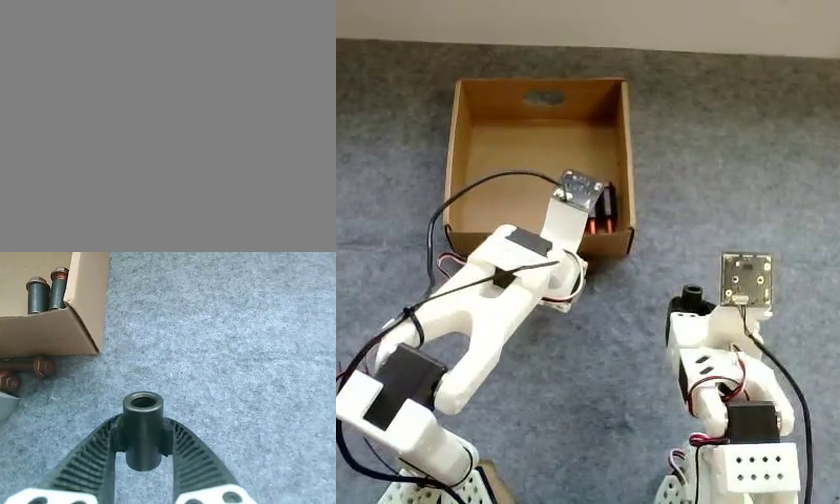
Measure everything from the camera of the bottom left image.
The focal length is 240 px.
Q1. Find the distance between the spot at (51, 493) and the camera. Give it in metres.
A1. 0.074

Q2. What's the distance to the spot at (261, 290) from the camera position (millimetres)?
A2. 222

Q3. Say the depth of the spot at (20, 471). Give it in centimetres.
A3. 17.4

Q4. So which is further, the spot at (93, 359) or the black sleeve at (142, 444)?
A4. spot at (93, 359)

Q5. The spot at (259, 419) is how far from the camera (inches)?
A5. 6.9

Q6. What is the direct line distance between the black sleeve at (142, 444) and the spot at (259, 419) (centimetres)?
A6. 10.1

